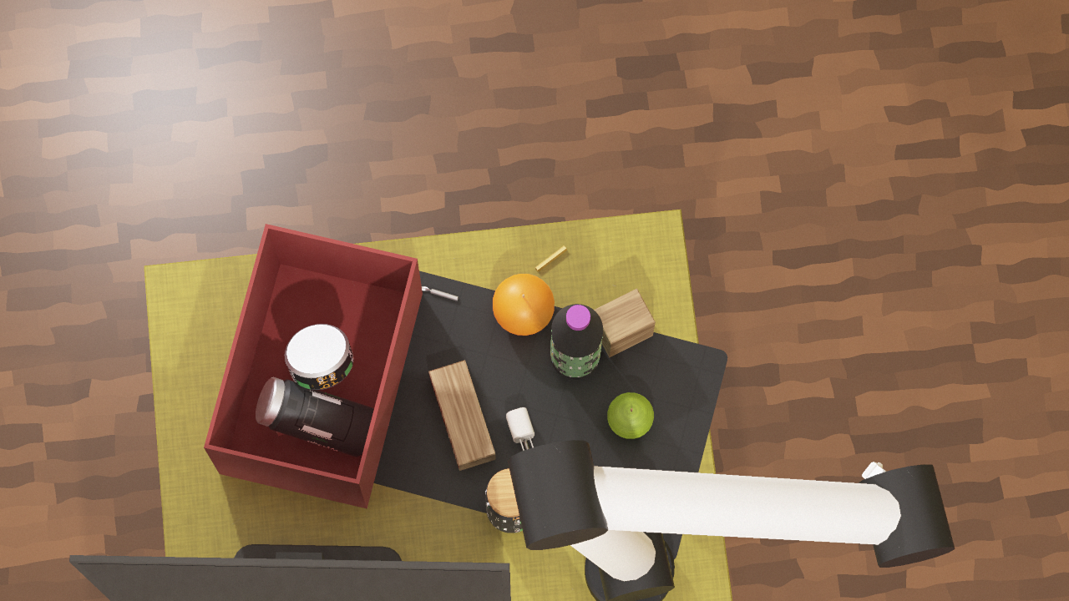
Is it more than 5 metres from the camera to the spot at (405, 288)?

no

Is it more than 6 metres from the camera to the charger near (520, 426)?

no

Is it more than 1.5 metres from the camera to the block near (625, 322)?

yes

